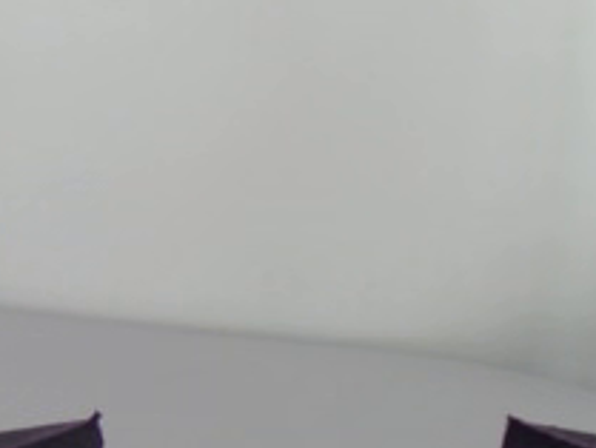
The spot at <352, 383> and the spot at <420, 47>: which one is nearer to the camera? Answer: spot at <352, 383>
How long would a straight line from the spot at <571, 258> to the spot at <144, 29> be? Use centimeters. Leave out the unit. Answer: 62.5
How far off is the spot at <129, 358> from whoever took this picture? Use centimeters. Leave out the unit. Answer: 66.6
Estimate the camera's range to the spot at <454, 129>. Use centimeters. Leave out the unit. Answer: 78.8
